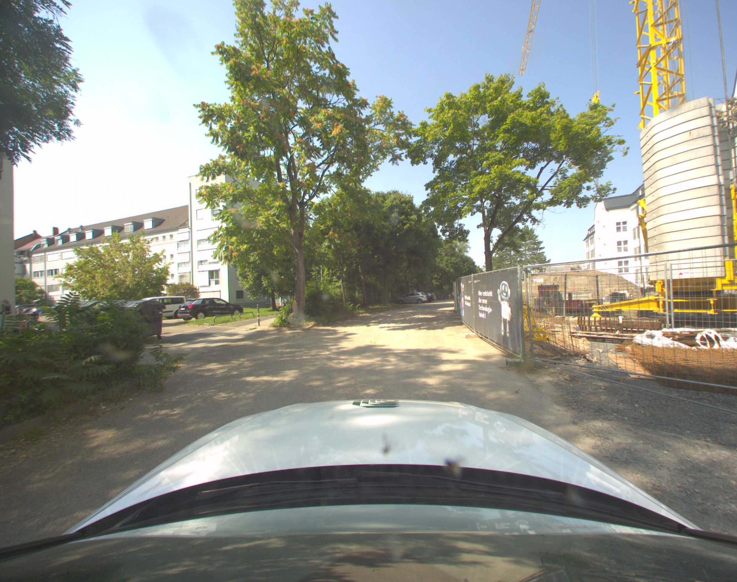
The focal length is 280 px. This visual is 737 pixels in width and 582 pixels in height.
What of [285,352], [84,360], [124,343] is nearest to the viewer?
[84,360]

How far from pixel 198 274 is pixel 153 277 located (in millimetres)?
13458

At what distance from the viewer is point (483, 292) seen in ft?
25.9

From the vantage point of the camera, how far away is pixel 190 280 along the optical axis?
43229mm

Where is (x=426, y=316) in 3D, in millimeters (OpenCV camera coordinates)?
(3348, 1459, 16358)

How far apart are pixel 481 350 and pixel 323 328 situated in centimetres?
721

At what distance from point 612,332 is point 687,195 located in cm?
454

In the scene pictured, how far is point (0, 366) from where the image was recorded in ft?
10.8

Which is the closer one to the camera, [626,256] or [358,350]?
[626,256]

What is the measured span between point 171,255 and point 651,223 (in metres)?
54.2

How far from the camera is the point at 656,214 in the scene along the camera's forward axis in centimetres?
881

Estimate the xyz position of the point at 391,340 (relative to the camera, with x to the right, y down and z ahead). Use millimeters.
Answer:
(744, 1590, 9103)

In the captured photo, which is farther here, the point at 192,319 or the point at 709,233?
the point at 192,319

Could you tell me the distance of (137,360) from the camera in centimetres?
495

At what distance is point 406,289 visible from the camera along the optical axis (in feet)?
145

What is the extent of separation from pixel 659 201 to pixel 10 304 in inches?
1052

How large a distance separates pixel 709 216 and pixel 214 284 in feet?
153

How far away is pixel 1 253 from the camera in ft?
44.7

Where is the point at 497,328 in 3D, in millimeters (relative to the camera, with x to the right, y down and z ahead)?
(3126, 900, 6819)

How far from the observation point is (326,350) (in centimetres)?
784

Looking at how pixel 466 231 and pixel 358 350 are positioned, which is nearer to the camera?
pixel 358 350

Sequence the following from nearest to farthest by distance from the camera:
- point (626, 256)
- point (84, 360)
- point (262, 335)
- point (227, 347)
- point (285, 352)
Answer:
point (84, 360), point (626, 256), point (285, 352), point (227, 347), point (262, 335)

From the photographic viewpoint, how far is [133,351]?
4.87 m
